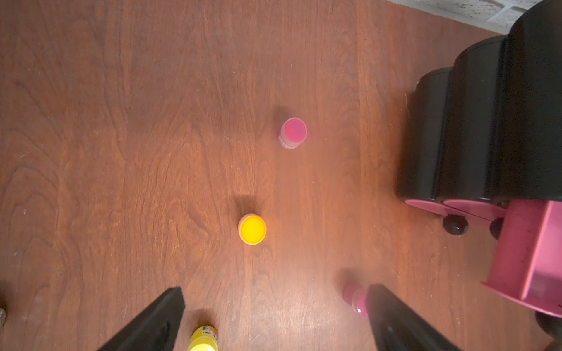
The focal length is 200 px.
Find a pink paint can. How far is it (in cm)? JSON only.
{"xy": [291, 137], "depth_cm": 25.4}
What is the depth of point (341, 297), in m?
0.294
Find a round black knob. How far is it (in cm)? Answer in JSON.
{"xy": [455, 223], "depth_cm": 29.2}
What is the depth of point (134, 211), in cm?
24.3
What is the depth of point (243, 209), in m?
0.271
